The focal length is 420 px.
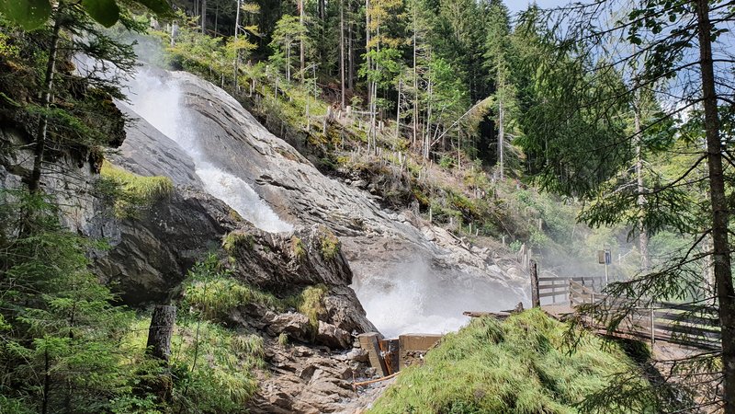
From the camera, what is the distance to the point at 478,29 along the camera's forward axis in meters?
43.0

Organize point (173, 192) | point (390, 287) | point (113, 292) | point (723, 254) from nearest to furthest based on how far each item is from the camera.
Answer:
point (723, 254), point (113, 292), point (173, 192), point (390, 287)

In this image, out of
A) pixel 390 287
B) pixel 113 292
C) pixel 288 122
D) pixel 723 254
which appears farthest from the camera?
pixel 288 122

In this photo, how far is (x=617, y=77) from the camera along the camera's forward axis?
3873 mm

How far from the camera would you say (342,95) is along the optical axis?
110 feet

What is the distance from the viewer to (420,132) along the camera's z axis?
3606 cm

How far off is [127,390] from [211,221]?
5.97m

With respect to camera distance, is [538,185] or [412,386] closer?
[538,185]

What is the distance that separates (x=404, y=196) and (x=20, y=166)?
19644mm

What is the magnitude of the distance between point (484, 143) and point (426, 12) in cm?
1438

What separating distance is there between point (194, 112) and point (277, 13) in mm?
23753

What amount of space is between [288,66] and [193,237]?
23.8 m

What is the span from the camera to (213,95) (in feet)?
63.9

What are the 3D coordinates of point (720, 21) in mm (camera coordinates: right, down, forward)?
(2669, -1399, 3166)

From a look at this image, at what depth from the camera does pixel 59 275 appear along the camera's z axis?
3930 mm

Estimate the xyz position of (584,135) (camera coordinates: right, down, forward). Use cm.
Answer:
(200, -65, 385)

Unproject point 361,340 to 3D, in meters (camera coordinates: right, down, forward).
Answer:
(-0.13, 3.01, 9.45)

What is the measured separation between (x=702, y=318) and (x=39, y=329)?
559 cm

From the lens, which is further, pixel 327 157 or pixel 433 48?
pixel 433 48

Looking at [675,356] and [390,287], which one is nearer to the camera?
[675,356]

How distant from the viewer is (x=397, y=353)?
30.7 ft

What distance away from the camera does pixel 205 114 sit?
17734mm

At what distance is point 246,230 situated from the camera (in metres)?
10.1
